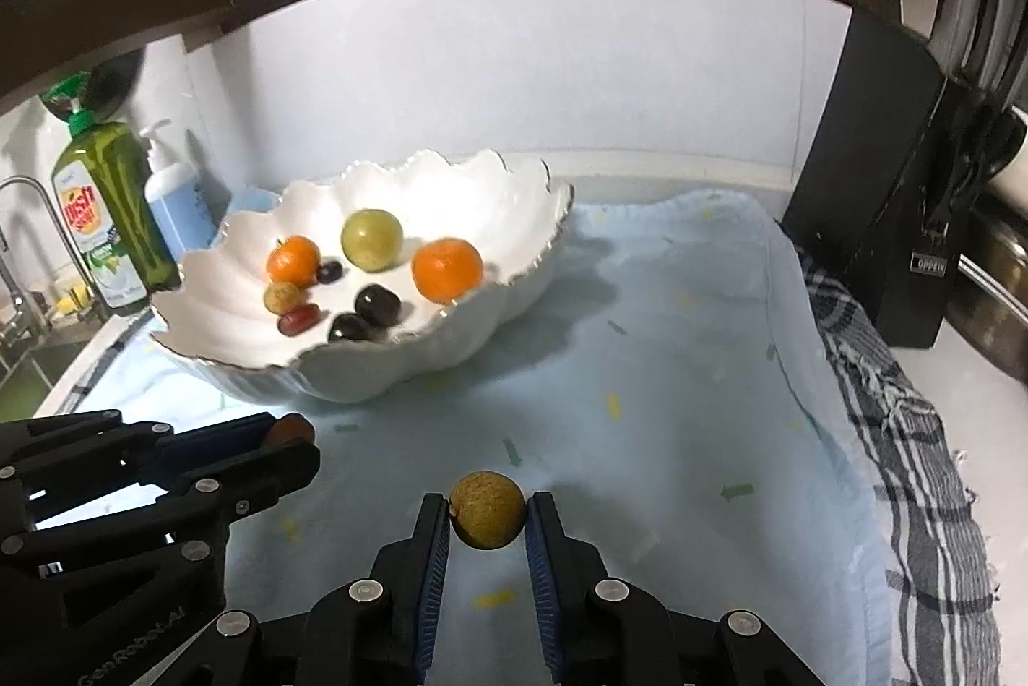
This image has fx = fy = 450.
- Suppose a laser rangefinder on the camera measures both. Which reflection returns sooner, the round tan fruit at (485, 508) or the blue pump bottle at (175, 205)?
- the round tan fruit
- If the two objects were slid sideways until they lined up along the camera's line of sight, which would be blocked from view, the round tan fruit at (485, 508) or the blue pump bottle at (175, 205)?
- the blue pump bottle
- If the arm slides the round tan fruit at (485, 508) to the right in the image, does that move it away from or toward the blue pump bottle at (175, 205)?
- away from
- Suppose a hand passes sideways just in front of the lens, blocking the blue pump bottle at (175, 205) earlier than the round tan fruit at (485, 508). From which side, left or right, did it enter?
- left
